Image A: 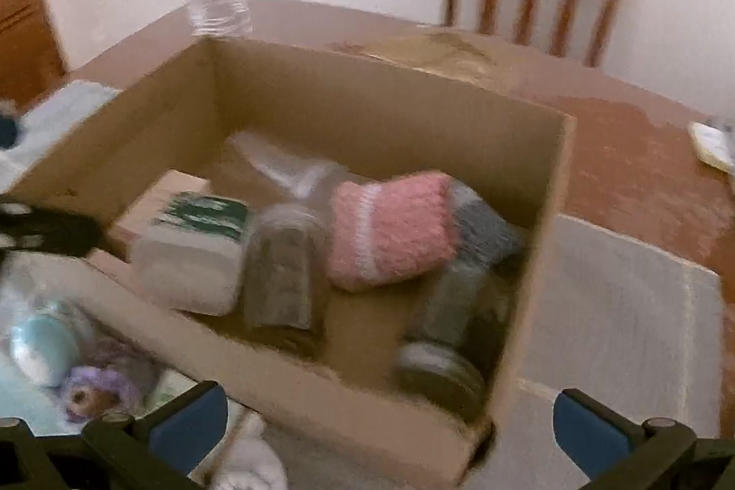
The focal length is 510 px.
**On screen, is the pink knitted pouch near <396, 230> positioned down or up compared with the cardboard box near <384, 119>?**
down

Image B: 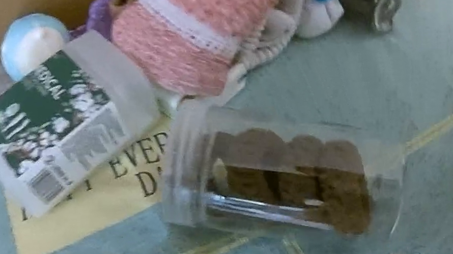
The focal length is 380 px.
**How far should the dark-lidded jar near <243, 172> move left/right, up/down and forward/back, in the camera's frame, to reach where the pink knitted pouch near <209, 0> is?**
left by 1.7 centimetres / up by 7.8 centimetres / forward by 2.1 centimetres

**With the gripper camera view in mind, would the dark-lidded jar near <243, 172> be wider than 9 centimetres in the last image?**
nope

